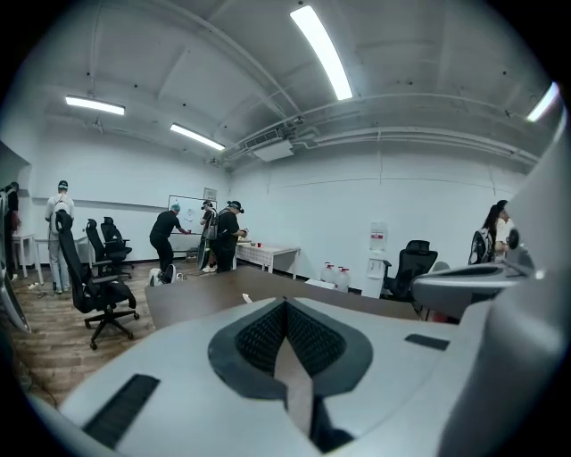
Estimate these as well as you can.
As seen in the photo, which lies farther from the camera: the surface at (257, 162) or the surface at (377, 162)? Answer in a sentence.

Between the surface at (257, 162) and the surface at (377, 162), the more distant from the lens is the surface at (257, 162).

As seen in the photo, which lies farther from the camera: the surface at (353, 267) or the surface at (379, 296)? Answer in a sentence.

Between the surface at (353, 267) and the surface at (379, 296), the more distant from the lens is the surface at (353, 267).

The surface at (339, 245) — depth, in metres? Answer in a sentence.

The surface at (339, 245) lies at roughly 2.62 meters from the camera.

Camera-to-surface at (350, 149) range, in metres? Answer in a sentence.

From the look of it, the surface at (350, 149) is 2.51 meters from the camera.

